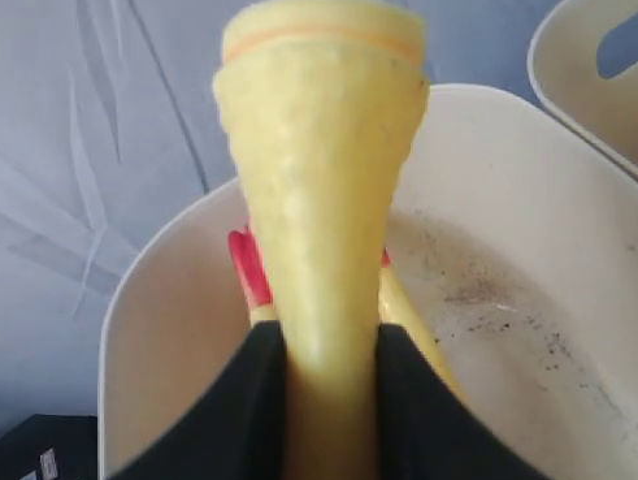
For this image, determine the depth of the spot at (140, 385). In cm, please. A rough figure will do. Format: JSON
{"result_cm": 23}
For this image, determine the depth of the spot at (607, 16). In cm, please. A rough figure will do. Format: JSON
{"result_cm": 27}
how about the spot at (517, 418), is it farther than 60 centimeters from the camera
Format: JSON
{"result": false}
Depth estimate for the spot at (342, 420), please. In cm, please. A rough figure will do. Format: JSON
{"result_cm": 10}
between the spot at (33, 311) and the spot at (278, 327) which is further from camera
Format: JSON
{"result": "spot at (33, 311)"}
